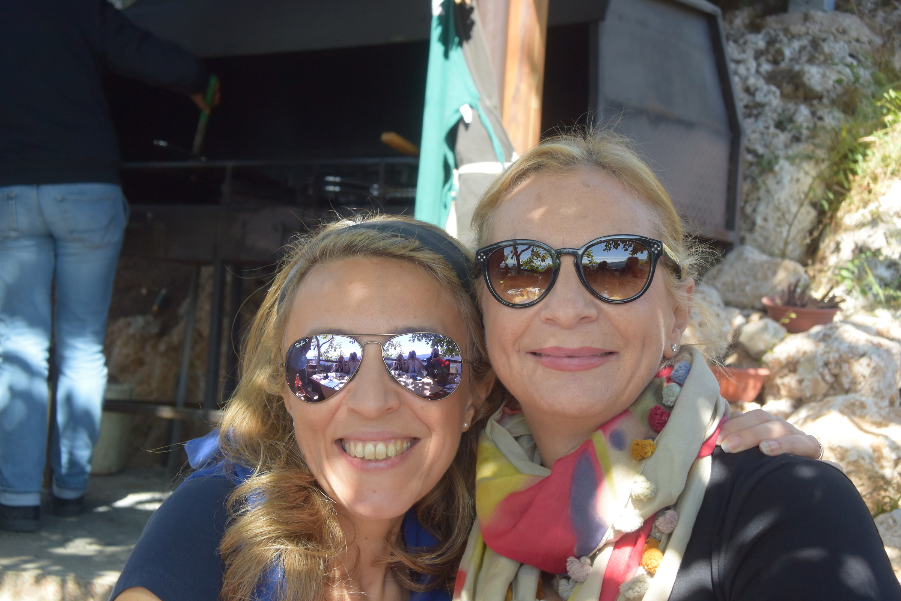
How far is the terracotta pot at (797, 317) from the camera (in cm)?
405.0
